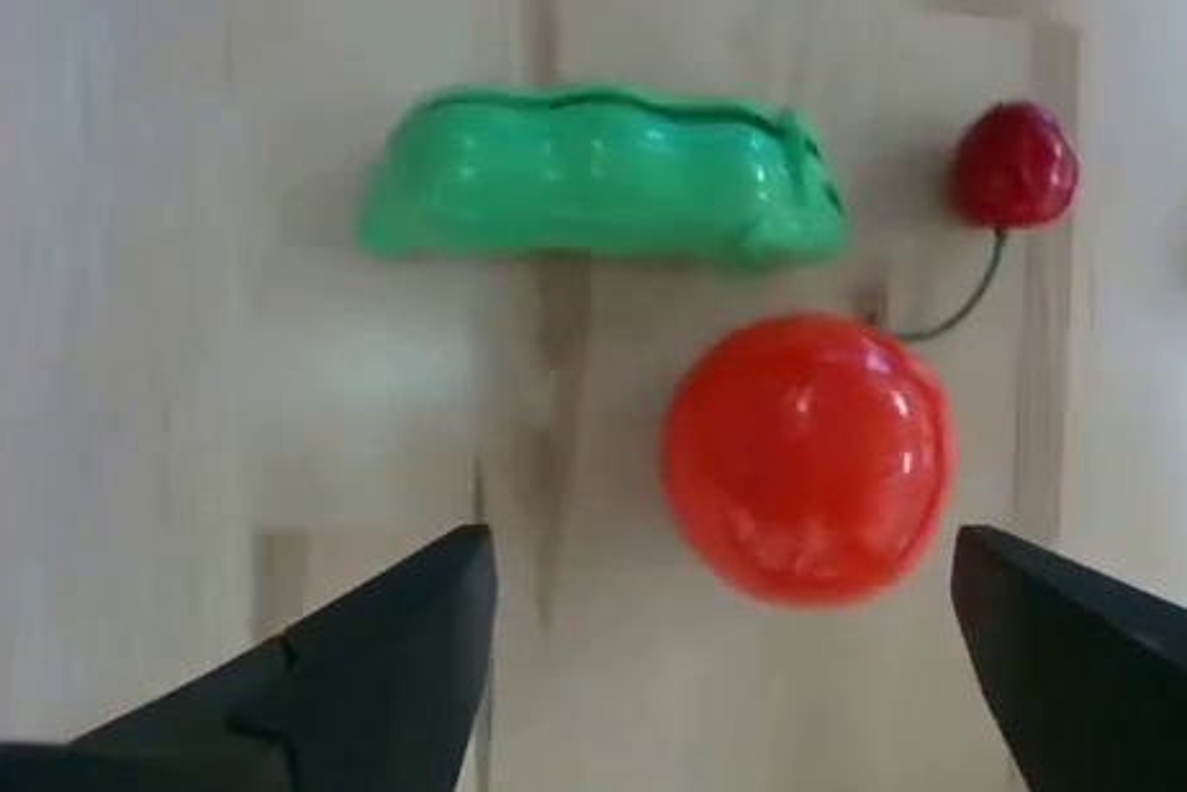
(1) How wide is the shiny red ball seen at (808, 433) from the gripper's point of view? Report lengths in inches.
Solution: 2 in.
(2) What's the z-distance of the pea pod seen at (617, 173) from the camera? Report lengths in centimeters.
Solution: 14 cm.
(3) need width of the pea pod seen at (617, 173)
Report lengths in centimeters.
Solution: 3 cm.
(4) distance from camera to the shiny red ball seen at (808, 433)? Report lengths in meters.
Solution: 0.15 m.
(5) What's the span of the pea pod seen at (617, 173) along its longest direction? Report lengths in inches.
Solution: 3 in.
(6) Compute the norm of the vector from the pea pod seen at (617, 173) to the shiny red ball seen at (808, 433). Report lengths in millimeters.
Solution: 56 mm.
